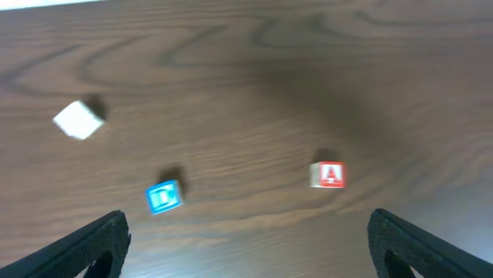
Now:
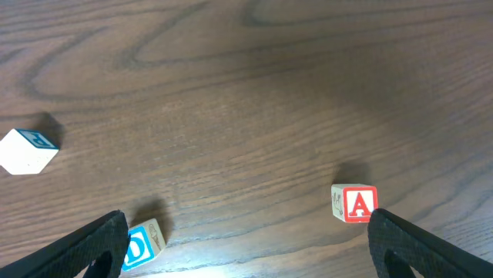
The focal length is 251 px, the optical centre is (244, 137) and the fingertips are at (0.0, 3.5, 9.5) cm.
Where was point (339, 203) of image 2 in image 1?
[316, 174]
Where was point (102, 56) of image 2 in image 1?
[143, 56]
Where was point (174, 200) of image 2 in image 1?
[192, 168]
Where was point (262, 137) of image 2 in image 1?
[262, 125]
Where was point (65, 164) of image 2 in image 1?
[108, 133]
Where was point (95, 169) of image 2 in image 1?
[131, 140]
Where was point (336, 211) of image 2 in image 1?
[315, 181]
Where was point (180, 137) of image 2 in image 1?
[199, 121]
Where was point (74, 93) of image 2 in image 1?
[119, 81]
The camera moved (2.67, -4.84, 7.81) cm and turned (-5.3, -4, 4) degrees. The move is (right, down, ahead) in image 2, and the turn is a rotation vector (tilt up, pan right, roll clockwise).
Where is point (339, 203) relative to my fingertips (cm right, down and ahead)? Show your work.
Match in image 1: (316, 174)
Lens distortion: small
Corrected for the turn = (316, 174) rotated by (5.3, 4, -4) degrees = (336, 145)
Parallax in y = 145 - 203 = -58 px
Pixels from centre = 145 - 137 = 8 px
Depth = (focal length * move down - pixels from centre * move ahead) / parallax = (251 * (-4.84) - 8 * 7.81) / (-58) = (-1214.84 - 62.48) / (-58) = -1277.32 / (-58) = 22.0 cm
Right of the camera = (x - centre x) * depth / focal length = (339 - 244) * 22.0 / 251 = 8.3 cm
Down from the camera = (y - centre y) * depth / focal length = (203 - 137) * 22.0 / 251 = 5.8 cm
Offset = (right, down, depth) - fingertips = (8.3, 5.8, 22.0) - (0.0, 3.5, 9.5) = (8.3, 2.3, 12.5) cm
Between the fingers? no
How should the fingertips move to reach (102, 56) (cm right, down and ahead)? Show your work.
Match in image 1: (143, 56)
Lens distortion: small
Corrected for the turn = (143, 56) rotated by (5.3, 4, -4) degrees = (154, 39)
Parallax in x = 154 - 102 = 52 px
Pixels from centre = 154 - 244 = -90 px
Depth = (focal length * move right - pixels from centre * move ahead) / parallax = (251 * 2.67 - (-90) * 7.81) / 52 = (670.17 - (-702.9)) / 52 = 1373.07 / 52 = 26.4 cm
Right of the camera ≈ -15.2 cm
Down from the camera ≈ -8.6 cm
Offset = (right, down, depth) - fingertips = (-15.2, -8.6, 26.4) - (0.0, 3.5, 9.5) = (-15.2, -12.1, 16.9) cm
Between the fingers? no
